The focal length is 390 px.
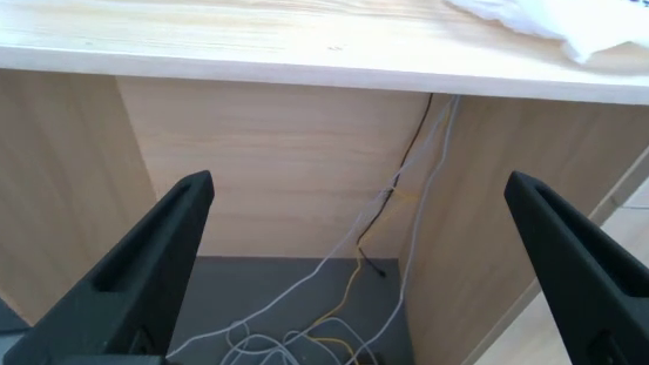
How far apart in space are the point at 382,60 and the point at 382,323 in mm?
926

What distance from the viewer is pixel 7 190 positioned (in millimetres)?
531

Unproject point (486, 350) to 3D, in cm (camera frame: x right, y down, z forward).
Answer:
(29.5, 30.8, 69.6)

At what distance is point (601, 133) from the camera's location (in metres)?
0.456

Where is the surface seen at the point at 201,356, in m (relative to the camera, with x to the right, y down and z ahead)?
(-0.329, 0.463, 1.025)

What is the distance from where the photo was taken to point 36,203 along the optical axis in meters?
0.580

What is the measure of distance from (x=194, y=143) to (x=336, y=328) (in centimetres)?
62.8

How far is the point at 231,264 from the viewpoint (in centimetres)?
118.9

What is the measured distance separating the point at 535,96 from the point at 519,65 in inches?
1.29

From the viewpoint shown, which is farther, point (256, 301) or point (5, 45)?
point (256, 301)

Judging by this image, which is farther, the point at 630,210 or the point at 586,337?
the point at 630,210

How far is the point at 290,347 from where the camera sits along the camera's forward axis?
105.4cm

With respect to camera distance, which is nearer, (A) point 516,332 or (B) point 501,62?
(B) point 501,62

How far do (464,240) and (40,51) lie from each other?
73.3 cm

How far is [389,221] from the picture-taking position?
1129 millimetres

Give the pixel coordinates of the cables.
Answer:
(299, 356)

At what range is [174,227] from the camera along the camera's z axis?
101 millimetres

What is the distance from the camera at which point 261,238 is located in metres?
1.183
